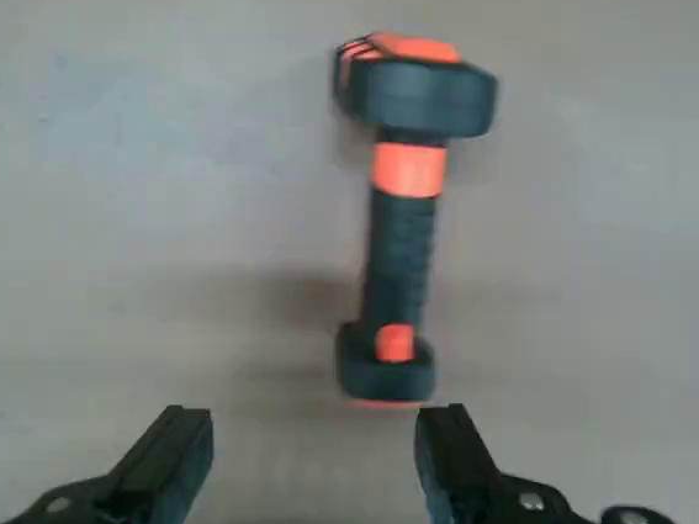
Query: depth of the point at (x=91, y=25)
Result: It's roughly 26 cm from the lens.
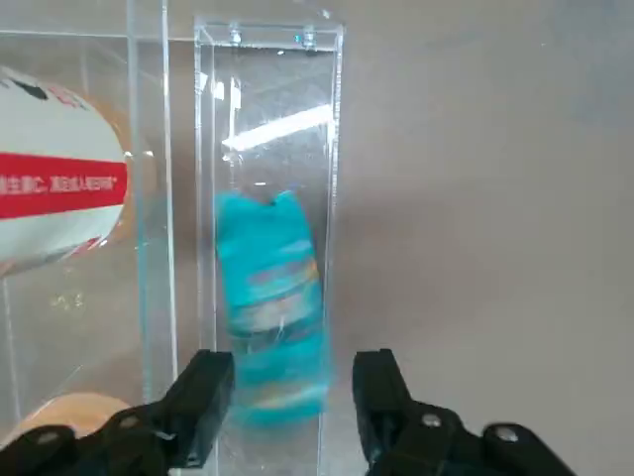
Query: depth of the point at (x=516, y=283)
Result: It's roughly 25 cm from the lens.
